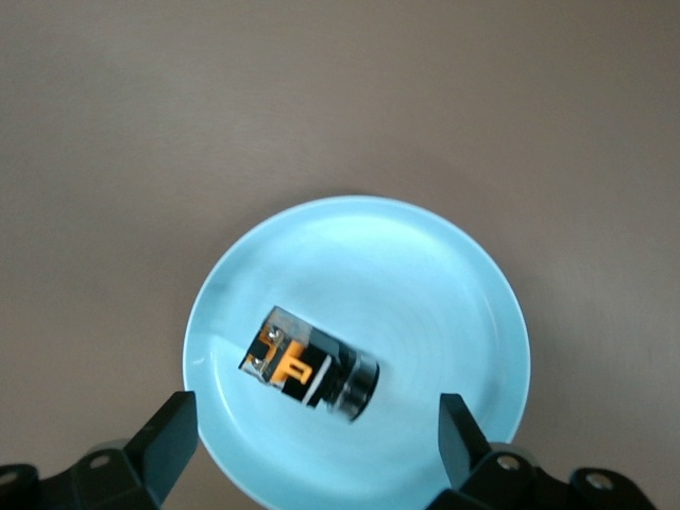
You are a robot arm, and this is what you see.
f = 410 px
* **line length the plate seen at (425, 276) to the switch seen at (309, 367):** 8.0 centimetres
* **point (592, 376) depth estimate:** 24.0 centimetres
* **farther from camera (point (325, 350) vs point (640, 338)):** point (640, 338)
* **farther item, the switch seen at (309, 367) vs point (193, 483):** point (193, 483)
* **farther one between point (590, 473) and point (383, 393):** point (383, 393)
* **real distance point (640, 338) to point (590, 473):** 17.9 centimetres
* **the plate seen at (425, 276) observed depth:** 22.8 centimetres
